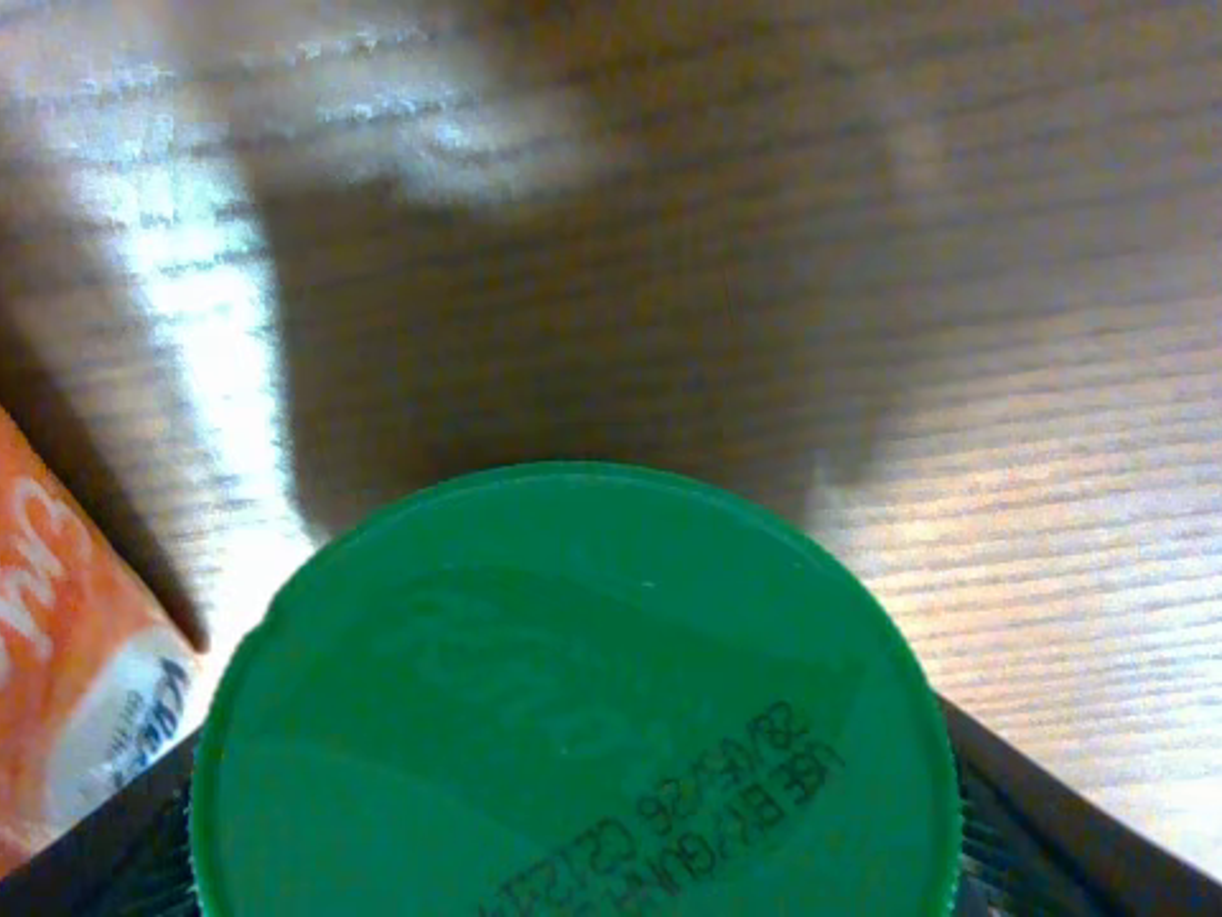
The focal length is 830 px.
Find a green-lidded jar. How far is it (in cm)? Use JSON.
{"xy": [607, 785], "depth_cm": 6.3}
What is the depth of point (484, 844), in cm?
6.1
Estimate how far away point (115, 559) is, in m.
0.100
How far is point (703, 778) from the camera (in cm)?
6.4
